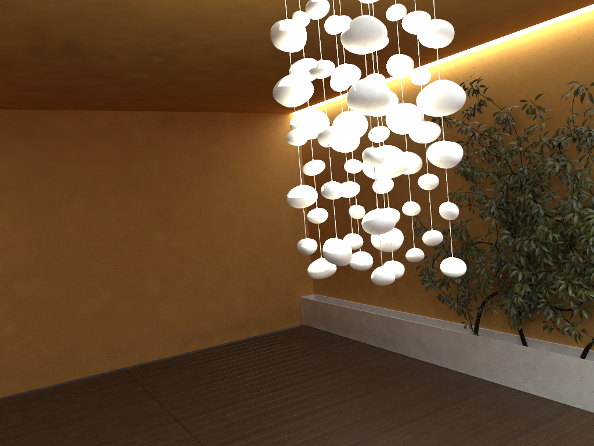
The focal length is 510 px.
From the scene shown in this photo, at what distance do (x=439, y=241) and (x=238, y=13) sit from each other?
213 cm

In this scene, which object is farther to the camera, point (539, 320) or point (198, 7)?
point (539, 320)

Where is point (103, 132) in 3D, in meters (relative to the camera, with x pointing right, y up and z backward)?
(-2.23, 1.05, -5.93)

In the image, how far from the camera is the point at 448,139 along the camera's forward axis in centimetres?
509

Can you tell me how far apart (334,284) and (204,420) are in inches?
121

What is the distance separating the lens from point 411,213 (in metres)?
2.09

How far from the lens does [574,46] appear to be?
13.0 feet

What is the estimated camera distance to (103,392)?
5.24 metres

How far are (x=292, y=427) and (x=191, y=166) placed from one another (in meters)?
3.60

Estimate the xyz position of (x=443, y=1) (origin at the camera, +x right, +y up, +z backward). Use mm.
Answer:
(959, 1449, -3367)

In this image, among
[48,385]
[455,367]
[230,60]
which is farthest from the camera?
[48,385]

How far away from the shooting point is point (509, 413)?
156 inches

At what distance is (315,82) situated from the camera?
17.8 ft

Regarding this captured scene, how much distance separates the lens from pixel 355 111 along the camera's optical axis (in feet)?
5.29

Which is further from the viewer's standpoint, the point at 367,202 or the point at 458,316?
the point at 367,202

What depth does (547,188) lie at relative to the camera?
4254mm

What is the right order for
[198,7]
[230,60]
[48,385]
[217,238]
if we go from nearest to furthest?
1. [198,7]
2. [230,60]
3. [48,385]
4. [217,238]

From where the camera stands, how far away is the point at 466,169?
4535 mm

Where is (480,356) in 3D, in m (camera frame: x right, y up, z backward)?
(1.68, -1.22, -4.70)

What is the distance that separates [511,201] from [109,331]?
14.9ft

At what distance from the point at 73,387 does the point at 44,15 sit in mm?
3931

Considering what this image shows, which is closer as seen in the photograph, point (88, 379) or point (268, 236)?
point (88, 379)

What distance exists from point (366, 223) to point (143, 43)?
2.78 meters
